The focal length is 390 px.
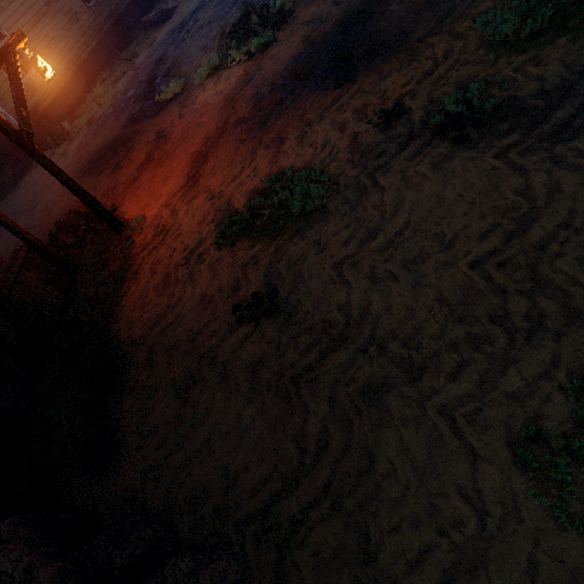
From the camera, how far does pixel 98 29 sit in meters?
17.7

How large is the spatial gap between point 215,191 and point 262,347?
3540mm

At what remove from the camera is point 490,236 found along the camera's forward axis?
3763 millimetres

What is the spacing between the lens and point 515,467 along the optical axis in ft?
8.66

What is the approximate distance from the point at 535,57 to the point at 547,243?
2.76 metres

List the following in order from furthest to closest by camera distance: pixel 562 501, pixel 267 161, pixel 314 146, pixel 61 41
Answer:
pixel 61 41
pixel 267 161
pixel 314 146
pixel 562 501

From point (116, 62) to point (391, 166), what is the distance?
17.5 meters

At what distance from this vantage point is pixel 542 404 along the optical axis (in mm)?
2789

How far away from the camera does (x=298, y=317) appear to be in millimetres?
4251

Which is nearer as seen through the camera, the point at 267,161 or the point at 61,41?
the point at 267,161

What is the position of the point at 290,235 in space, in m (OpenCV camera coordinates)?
(-0.03, -0.72, 5.12)

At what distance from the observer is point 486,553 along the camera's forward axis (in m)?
2.43

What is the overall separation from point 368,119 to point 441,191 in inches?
80.9

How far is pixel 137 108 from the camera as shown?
11956 mm

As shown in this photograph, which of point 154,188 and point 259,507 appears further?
point 154,188

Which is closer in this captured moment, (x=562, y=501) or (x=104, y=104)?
(x=562, y=501)

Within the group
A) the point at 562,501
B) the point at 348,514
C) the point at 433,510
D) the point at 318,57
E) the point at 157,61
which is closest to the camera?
the point at 562,501

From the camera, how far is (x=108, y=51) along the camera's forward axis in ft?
59.7

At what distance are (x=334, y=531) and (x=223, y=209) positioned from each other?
4.87 m

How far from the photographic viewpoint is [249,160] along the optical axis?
677cm

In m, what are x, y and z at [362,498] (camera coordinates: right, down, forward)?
(0.54, 1.61, 2.91)

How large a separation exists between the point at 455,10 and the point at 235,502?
740cm

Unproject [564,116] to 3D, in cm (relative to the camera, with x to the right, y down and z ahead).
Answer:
(267, -170, 418)
